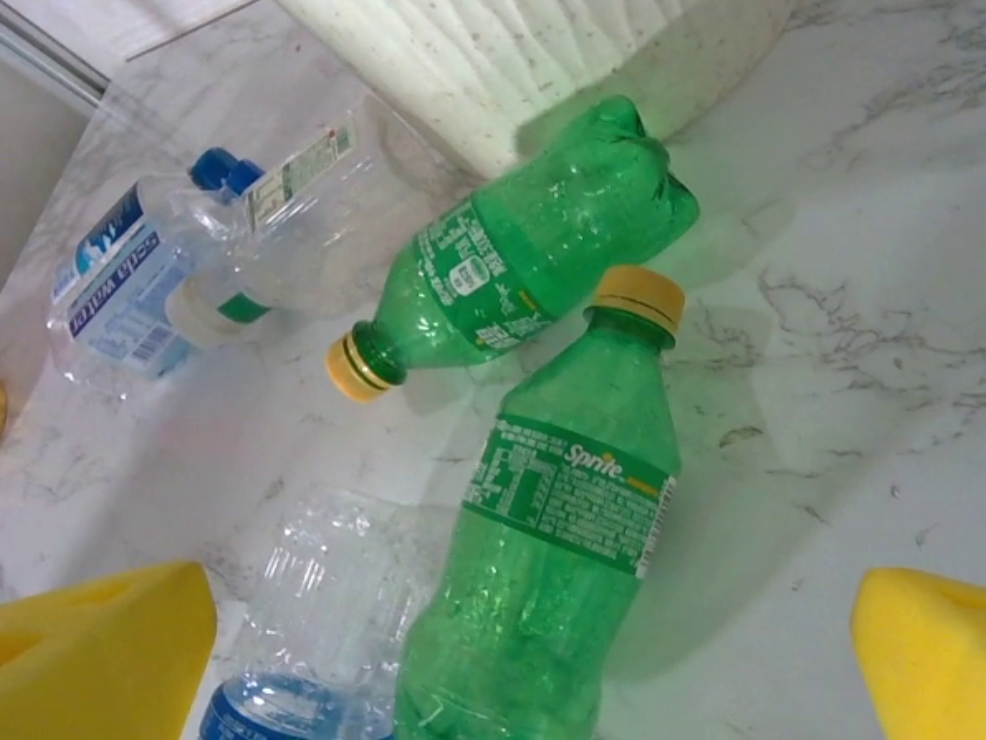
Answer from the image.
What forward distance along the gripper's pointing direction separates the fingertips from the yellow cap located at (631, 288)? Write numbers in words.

five inches

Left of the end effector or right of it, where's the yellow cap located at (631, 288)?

right

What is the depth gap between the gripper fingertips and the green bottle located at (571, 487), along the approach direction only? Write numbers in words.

three inches

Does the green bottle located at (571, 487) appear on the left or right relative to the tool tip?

right

